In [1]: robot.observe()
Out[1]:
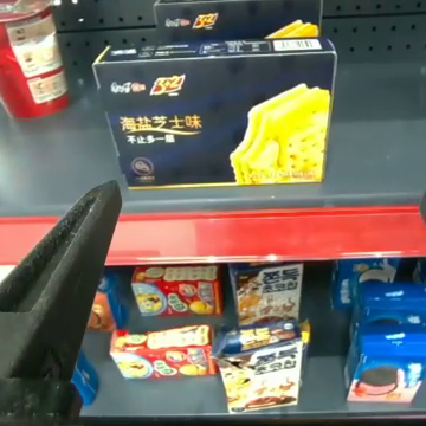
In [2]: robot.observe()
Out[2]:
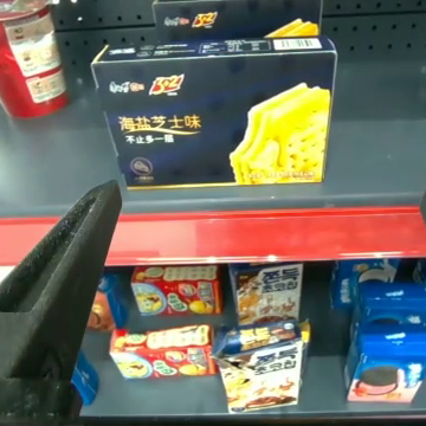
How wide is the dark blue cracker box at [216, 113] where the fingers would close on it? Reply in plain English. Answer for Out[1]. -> The estimated width of the dark blue cracker box at [216, 113] is 4.1 inches.
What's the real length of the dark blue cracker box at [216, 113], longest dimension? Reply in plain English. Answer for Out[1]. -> End to end, the dark blue cracker box at [216, 113] spans about 6.2 inches.
